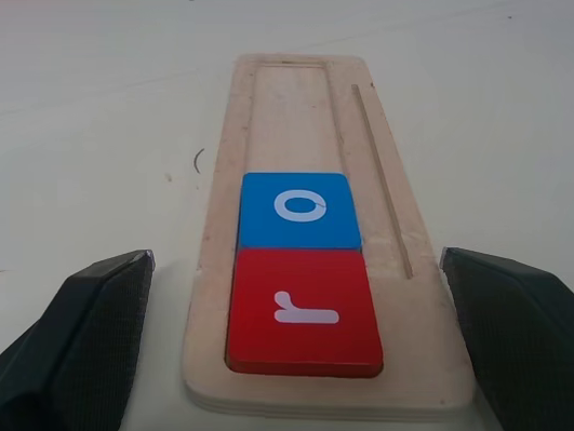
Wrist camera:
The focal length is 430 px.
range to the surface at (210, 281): 105mm
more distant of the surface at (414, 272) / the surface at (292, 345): the surface at (414, 272)
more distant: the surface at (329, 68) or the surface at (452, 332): the surface at (329, 68)
